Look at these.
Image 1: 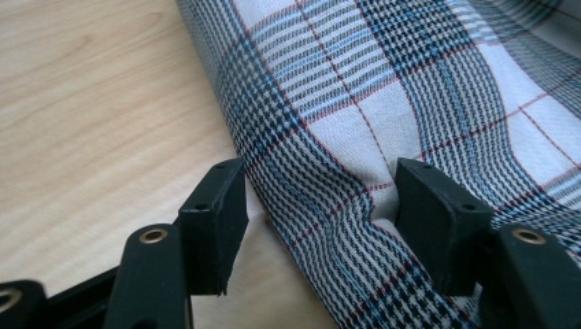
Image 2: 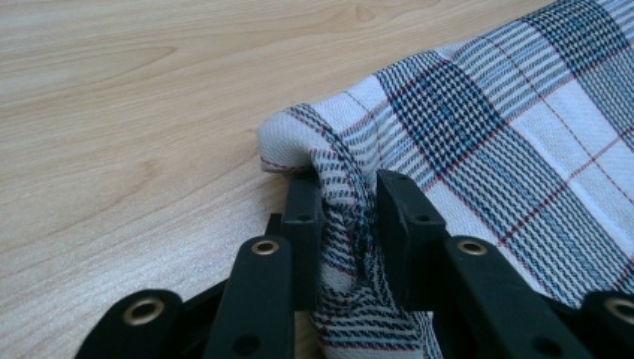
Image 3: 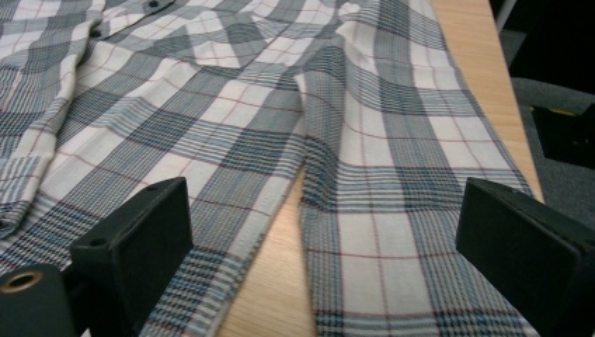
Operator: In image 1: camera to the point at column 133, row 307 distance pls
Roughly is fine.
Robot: The camera's distance to the point at column 133, row 307 comes out to 0.05 meters.
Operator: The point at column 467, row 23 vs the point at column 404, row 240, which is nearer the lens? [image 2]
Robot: Comparing the point at column 467, row 23 with the point at column 404, row 240, the nearer to the camera is the point at column 404, row 240.
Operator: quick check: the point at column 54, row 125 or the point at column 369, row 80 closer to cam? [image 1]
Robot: Of the point at column 54, row 125 and the point at column 369, row 80, the lower depth value goes to the point at column 369, row 80.
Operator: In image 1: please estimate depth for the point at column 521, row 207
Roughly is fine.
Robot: The camera is separated from the point at column 521, row 207 by 0.10 meters.
